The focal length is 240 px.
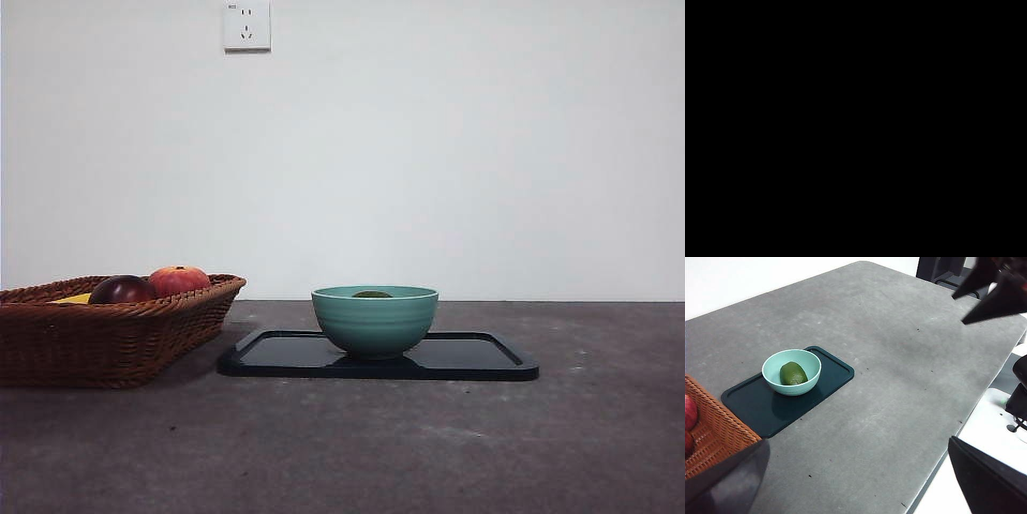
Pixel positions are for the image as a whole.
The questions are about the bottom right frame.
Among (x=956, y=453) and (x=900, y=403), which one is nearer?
(x=956, y=453)

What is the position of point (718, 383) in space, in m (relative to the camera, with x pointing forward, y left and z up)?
(0.556, 0.323, 0.005)

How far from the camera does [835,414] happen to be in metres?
0.51

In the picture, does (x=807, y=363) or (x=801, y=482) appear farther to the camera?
(x=807, y=363)

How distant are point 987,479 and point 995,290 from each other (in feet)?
0.86

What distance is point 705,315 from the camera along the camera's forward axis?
76.0cm

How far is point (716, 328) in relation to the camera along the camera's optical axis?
71.0cm

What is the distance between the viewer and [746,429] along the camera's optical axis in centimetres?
39.5

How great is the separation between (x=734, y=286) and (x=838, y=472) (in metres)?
0.71

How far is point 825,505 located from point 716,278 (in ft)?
2.42

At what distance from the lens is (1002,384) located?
2.039ft

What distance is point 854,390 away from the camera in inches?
22.29

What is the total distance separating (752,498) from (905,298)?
3.022 ft

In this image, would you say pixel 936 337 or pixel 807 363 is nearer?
pixel 807 363

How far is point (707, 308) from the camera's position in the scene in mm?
769

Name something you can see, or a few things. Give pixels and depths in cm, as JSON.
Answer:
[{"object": "dark green avocado", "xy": [793, 372], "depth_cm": 53.3}]

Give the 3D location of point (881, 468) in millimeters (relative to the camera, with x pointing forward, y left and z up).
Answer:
(430, -38, -146)

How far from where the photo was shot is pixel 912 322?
0.80 meters
